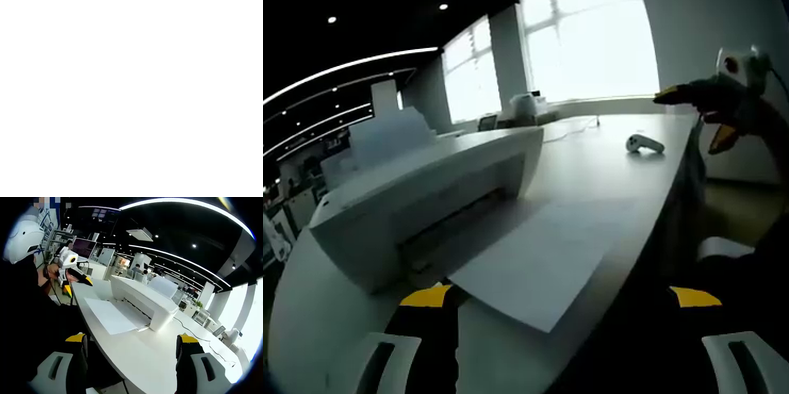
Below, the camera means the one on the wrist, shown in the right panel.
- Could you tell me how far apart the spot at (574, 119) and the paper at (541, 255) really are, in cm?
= 174.8
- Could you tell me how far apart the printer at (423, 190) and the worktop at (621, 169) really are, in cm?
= 46.1
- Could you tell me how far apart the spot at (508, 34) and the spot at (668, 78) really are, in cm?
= 232.9
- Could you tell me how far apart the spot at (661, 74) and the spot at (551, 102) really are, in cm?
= 149.3
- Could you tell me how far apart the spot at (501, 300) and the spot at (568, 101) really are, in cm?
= 278.4
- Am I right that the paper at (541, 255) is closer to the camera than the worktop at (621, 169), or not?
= yes
